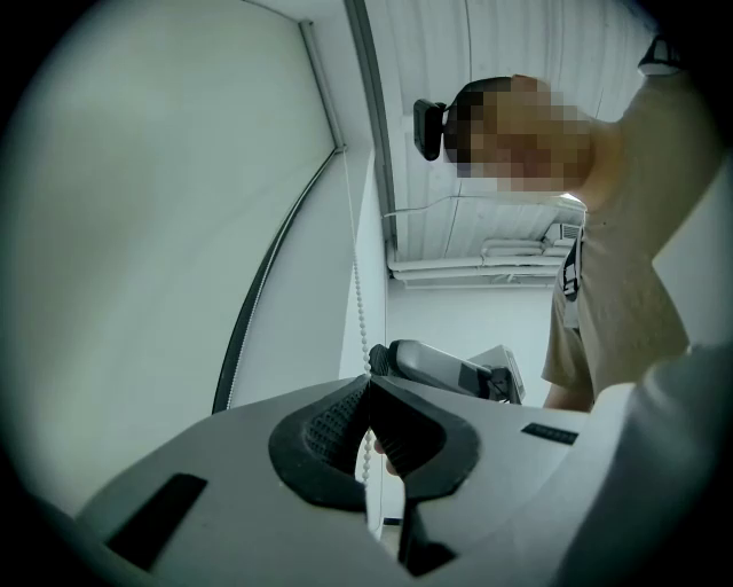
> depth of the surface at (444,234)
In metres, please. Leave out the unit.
1.81
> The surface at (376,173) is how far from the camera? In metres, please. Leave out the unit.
1.32
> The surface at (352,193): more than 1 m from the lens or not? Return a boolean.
false
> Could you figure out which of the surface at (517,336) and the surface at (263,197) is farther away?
surface at (517,336)
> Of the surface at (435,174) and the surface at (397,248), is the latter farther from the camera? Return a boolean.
true
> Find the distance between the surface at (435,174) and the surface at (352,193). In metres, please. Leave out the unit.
1.14
